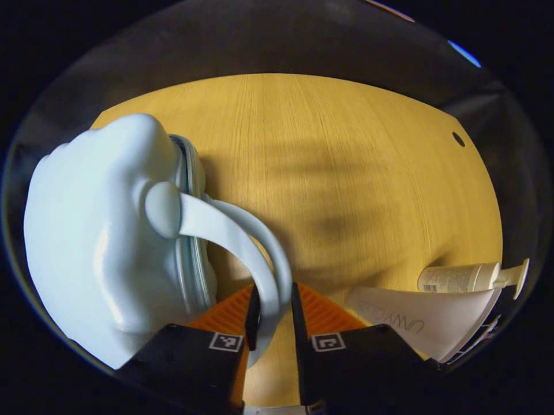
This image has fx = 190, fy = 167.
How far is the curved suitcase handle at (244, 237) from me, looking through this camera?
About 10.3 cm
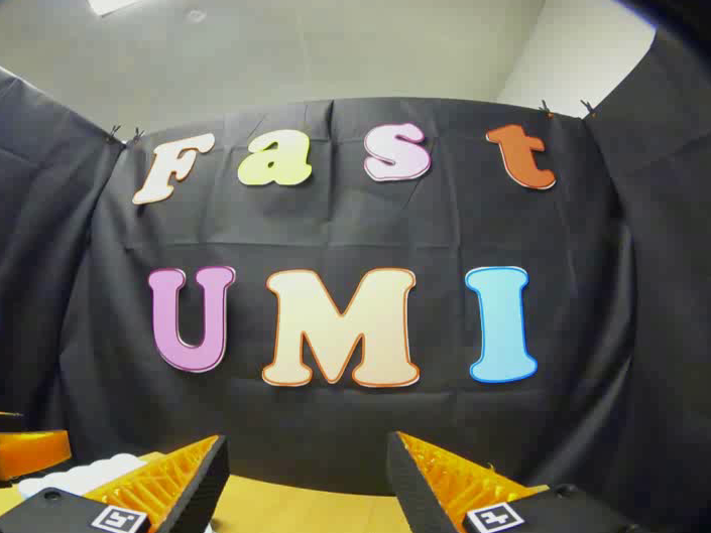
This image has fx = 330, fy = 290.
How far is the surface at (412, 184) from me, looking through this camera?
About 92.8 cm
